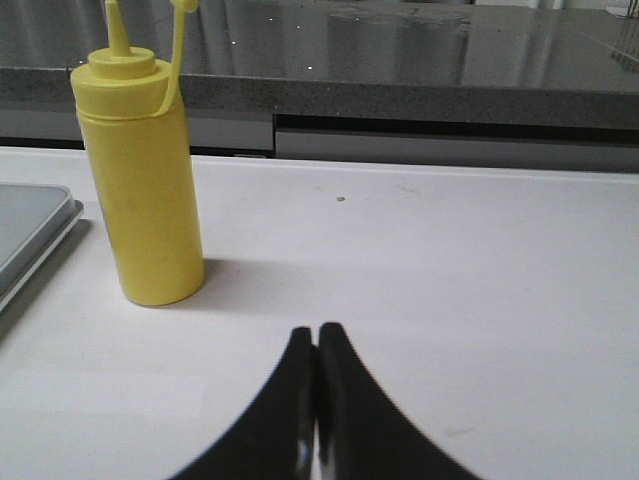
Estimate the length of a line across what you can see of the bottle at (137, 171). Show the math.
Physical span ≈ 17.5 cm
Edges: (134, 47), (141, 304)
Span in the image = √((141 − 134)² + (304 − 47)²) = 257 px
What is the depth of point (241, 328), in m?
0.345
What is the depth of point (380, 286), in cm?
38.8
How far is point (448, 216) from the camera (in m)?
0.481
